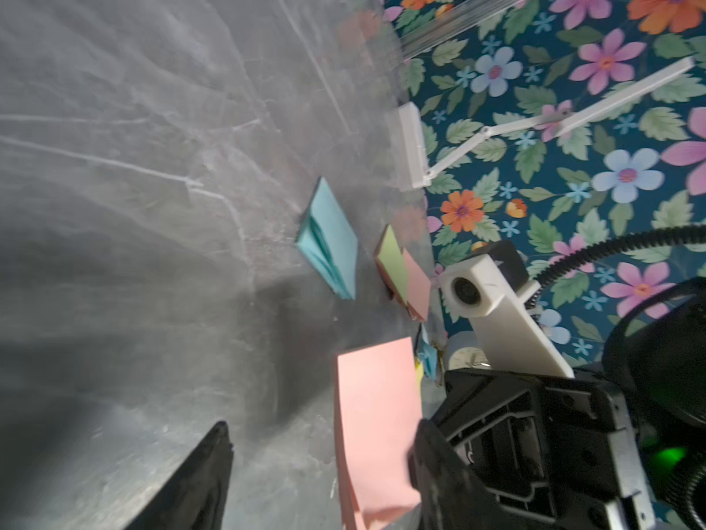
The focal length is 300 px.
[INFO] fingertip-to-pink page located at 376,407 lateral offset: 0.9 inches to the right.
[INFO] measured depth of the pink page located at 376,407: 5.5 inches.
